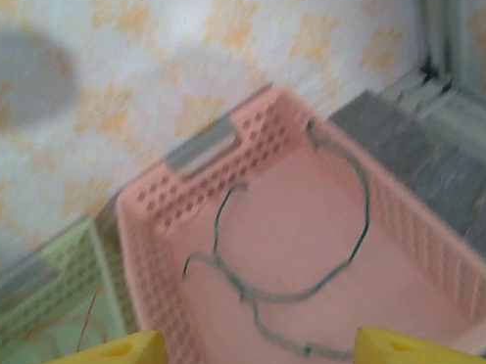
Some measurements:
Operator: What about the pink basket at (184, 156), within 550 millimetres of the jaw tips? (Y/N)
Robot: Y
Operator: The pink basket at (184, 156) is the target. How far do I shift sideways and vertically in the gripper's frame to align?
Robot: 75 millimetres left; 59 millimetres down
